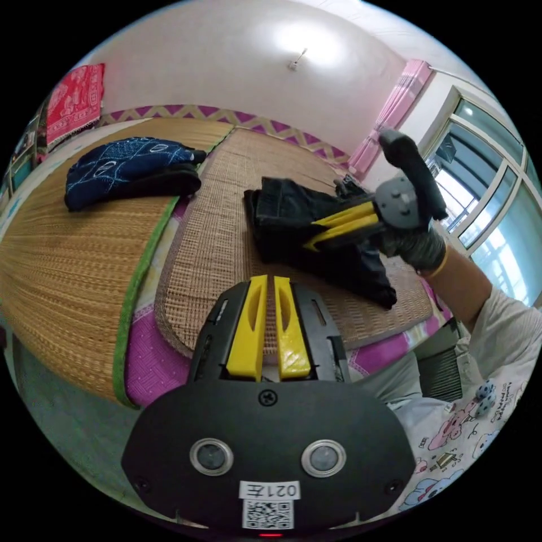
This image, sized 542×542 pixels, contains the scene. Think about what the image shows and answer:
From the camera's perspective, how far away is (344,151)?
1.370 metres

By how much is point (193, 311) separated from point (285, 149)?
47.68 inches

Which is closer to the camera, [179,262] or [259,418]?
[259,418]

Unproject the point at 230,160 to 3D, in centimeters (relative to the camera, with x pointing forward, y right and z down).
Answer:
(45.1, -15.0, -39.0)

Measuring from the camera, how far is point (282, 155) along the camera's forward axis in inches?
29.40

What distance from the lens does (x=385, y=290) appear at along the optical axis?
0.299m

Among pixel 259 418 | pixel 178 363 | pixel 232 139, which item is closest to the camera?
pixel 259 418

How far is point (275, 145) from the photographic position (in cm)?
90.6

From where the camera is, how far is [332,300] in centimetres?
26.1

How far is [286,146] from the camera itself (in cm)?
102.9

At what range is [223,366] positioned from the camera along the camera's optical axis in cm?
6.2

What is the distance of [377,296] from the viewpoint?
0.296 m

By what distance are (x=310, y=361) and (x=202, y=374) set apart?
48 mm

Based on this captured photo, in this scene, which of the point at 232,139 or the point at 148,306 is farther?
the point at 232,139

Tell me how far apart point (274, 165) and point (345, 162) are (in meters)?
1.519

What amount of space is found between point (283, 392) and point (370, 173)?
77.11 inches

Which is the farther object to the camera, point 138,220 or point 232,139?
point 232,139

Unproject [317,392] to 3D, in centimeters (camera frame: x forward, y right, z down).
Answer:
(4.7, 1.6, 4.2)

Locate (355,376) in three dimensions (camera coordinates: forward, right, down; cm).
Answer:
(19.9, 12.6, 15.8)

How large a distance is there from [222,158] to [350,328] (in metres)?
0.601

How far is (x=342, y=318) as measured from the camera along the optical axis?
24.6 cm

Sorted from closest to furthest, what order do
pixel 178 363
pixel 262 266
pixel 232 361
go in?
pixel 232 361 < pixel 178 363 < pixel 262 266

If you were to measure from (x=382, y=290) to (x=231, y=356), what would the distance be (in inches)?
13.55
